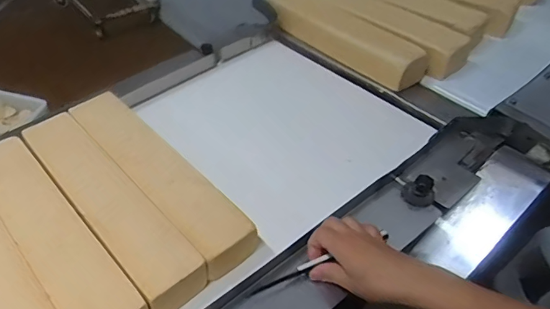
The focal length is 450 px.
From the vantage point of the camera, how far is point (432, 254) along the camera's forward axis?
674mm

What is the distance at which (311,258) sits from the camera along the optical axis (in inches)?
21.69

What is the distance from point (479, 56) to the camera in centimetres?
118.1

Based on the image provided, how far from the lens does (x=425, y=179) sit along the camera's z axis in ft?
2.092

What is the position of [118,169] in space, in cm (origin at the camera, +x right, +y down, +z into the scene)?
(-21.0, 1.9, 58.7)

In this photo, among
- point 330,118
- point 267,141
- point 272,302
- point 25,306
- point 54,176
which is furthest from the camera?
point 267,141

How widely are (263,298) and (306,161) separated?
1.823 ft

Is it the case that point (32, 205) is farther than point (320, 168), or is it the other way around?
point (320, 168)

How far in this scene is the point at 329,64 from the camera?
0.894 metres

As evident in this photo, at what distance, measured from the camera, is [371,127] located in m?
0.894

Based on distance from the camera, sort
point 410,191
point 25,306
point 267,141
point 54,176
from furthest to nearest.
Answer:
1. point 267,141
2. point 410,191
3. point 54,176
4. point 25,306

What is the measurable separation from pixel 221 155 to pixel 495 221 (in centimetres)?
64.2

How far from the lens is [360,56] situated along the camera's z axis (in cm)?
88.7

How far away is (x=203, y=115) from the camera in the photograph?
1.095 metres

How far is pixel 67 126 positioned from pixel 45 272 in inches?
9.83

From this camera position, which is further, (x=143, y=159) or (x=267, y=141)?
(x=267, y=141)

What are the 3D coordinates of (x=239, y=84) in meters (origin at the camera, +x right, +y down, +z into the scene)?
(-0.083, -0.159, 1.026)

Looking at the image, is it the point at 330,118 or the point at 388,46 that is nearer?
the point at 388,46

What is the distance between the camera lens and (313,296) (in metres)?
0.529

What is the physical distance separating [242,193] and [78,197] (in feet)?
2.052

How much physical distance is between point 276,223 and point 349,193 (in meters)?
0.226

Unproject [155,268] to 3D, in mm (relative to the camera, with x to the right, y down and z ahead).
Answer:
(-132, 126, 481)

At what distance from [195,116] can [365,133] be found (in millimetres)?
419
